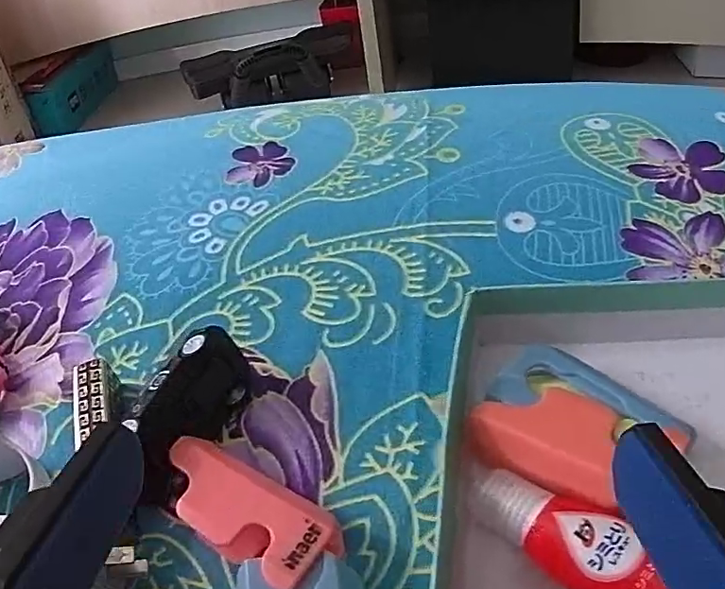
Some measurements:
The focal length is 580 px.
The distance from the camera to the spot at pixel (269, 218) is 30.3 cm.
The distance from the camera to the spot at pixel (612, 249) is 25.5 cm.
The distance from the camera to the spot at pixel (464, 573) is 16.4 cm.
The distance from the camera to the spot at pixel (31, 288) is 30.1 cm.
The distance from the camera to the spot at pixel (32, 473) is 19.1 cm.
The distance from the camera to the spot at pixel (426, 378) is 22.6 cm.
